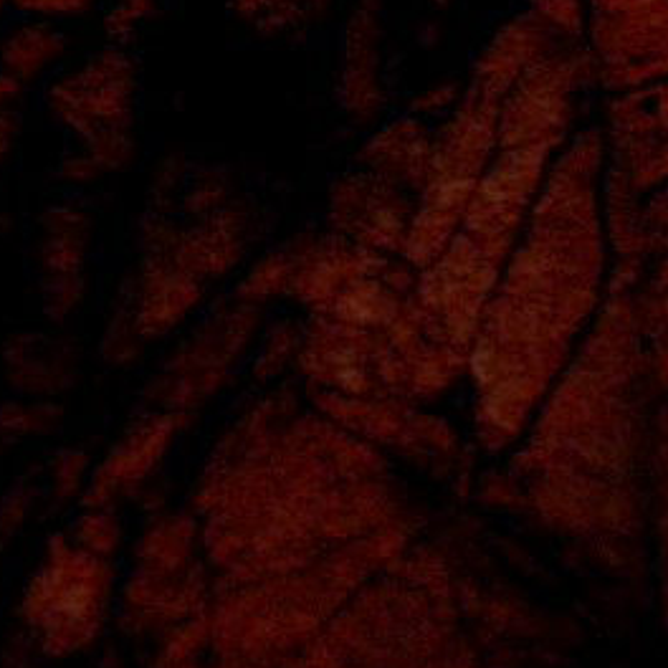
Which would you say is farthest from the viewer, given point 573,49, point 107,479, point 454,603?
point 573,49

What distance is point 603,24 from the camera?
5784 millimetres

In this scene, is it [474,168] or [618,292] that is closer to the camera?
[618,292]

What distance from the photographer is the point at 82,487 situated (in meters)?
4.90

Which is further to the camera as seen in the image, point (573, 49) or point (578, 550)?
point (573, 49)

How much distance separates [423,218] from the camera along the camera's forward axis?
5510 millimetres

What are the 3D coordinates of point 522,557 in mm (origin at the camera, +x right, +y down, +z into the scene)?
(1074, 1220, 4649)

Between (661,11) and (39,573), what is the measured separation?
5.37 m

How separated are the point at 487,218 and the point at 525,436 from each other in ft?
4.94

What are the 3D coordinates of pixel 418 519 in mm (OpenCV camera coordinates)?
(507, 1023, 4762)

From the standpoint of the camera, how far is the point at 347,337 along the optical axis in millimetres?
5265

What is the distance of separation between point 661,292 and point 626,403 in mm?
736

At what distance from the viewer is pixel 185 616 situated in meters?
4.51

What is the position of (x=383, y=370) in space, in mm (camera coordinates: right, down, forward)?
(333, 207, 5163)

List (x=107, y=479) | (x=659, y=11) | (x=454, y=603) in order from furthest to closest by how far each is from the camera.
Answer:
(x=659, y=11), (x=107, y=479), (x=454, y=603)

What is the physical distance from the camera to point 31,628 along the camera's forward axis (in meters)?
4.51

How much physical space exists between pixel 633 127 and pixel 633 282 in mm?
1207

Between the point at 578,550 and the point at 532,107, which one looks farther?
the point at 532,107

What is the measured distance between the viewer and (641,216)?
5307 mm

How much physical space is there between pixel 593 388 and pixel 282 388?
1929mm

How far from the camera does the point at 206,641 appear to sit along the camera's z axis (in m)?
4.44

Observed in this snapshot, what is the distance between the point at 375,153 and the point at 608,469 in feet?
8.85

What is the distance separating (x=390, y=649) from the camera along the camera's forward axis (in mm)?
4395
